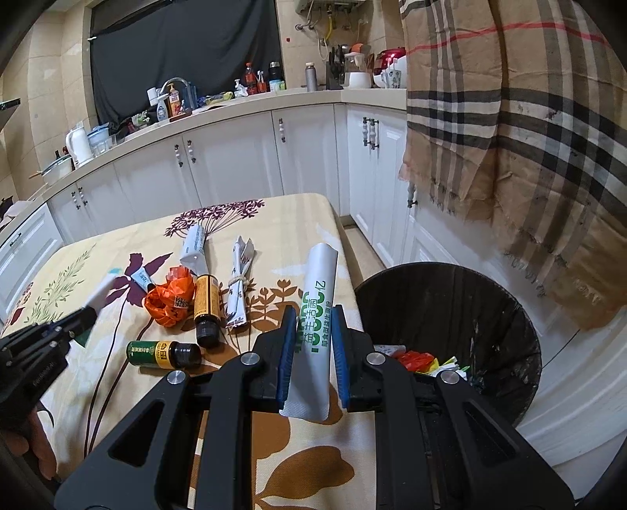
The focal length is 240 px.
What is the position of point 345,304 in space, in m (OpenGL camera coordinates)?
(0.026, -0.044, -0.202)

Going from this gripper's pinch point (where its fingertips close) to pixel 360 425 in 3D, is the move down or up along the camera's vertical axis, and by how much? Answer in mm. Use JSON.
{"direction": "down", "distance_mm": 71}

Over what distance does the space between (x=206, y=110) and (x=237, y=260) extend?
3.488ft

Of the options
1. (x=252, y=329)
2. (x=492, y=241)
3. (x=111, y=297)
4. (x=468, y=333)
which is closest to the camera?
(x=252, y=329)

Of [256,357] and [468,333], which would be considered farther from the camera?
[468,333]

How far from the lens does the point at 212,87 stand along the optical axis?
1.249 m

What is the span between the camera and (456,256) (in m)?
0.529

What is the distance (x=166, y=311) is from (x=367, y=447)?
0.629ft

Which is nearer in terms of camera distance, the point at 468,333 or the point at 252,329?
the point at 252,329

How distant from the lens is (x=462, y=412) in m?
0.046

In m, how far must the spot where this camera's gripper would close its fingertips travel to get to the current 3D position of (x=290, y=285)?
0.100

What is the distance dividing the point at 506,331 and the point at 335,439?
301 millimetres

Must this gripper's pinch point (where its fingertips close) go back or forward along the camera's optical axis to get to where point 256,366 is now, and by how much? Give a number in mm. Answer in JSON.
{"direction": "back", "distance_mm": 57}

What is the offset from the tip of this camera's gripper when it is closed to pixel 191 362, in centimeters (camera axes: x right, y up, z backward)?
(-9.5, -4.7, -2.4)

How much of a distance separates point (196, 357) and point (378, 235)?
94.8 cm

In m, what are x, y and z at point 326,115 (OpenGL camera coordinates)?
(0.054, 0.648, -1.014)

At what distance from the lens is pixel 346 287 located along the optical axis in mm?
217

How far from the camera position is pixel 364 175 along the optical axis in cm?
101.7

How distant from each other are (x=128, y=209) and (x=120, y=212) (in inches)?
2.68

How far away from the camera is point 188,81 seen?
117.5 cm

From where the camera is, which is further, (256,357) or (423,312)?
(423,312)

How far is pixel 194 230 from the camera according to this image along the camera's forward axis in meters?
0.281

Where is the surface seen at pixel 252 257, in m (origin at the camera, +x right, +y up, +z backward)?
(-0.069, -0.005, -0.264)

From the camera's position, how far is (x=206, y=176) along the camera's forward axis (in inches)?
42.04

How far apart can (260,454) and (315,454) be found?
0.112 ft

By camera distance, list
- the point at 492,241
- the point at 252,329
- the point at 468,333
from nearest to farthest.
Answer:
the point at 252,329 < the point at 468,333 < the point at 492,241

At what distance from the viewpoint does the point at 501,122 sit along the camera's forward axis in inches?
9.52
